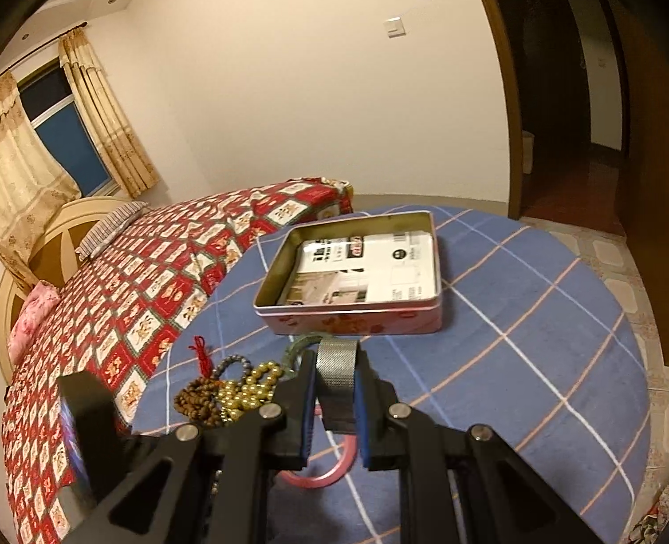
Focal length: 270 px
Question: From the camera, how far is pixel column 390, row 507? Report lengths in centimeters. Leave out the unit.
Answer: 14

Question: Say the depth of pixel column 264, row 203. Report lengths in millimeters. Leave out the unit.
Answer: 644

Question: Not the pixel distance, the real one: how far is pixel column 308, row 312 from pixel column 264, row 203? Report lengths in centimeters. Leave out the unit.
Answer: 45

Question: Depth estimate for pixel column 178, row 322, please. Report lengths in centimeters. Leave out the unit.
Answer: 41

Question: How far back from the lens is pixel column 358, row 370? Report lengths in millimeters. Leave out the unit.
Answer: 100

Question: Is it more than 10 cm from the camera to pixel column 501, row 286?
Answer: yes

